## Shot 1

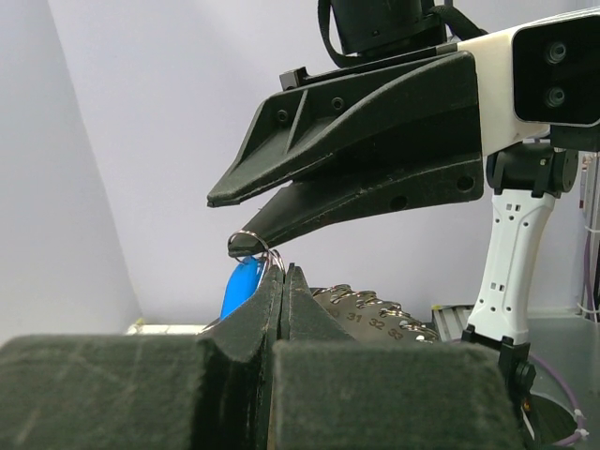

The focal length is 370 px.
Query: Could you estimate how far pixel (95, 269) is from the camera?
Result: Approximately 83.3 centimetres.
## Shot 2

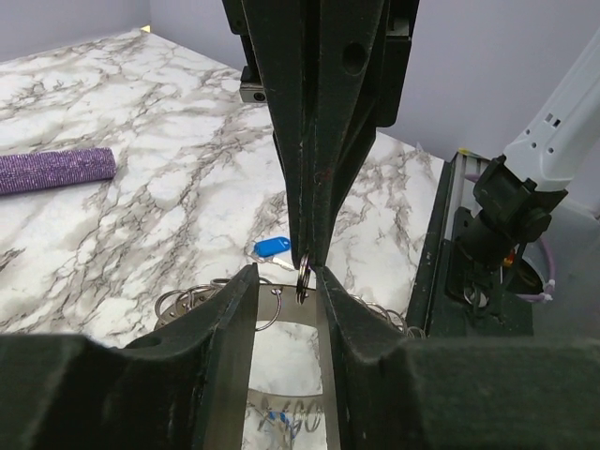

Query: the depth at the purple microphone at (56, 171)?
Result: Approximately 40.3 centimetres.
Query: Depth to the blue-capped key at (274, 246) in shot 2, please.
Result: Approximately 43.7 centimetres.
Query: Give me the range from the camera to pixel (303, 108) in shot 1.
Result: Approximately 17.2 centimetres.
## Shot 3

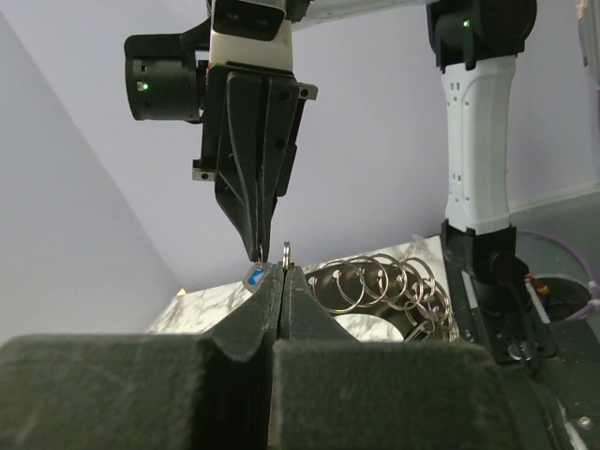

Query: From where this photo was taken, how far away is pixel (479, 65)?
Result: Approximately 36.9 centimetres.
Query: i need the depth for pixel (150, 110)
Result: Approximately 30.6 centimetres.
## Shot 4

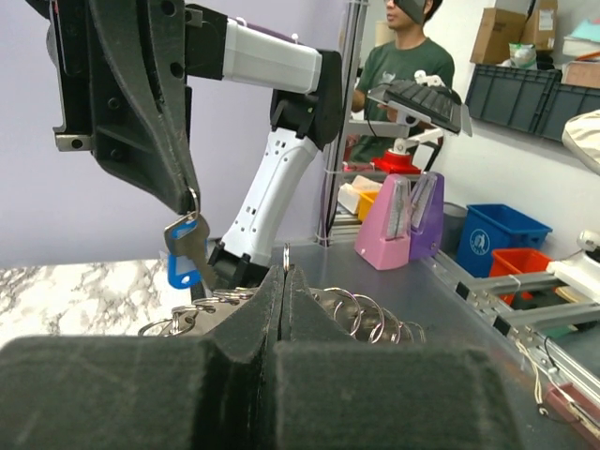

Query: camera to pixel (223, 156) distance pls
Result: Approximately 76.6 centimetres.
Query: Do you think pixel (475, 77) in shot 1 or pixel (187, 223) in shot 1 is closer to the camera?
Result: Pixel (475, 77) in shot 1.
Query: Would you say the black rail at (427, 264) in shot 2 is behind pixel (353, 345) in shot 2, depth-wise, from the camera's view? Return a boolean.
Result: True
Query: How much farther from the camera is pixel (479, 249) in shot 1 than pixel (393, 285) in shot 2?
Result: 31.3 centimetres.
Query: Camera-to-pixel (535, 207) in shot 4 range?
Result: Approximately 220.1 centimetres.
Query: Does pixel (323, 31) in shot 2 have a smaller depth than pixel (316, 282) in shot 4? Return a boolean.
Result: True
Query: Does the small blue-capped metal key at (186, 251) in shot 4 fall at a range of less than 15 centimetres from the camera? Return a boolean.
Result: False
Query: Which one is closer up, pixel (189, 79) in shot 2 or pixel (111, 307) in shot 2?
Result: Pixel (111, 307) in shot 2.
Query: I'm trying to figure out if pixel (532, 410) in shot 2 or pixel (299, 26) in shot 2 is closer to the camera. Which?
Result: Pixel (532, 410) in shot 2.
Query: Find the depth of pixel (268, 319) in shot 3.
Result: Approximately 9.1 centimetres.
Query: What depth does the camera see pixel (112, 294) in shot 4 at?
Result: Approximately 64.2 centimetres.
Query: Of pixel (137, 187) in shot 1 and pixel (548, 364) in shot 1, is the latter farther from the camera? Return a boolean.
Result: False
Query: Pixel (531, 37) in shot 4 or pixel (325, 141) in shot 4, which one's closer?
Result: Pixel (325, 141) in shot 4.
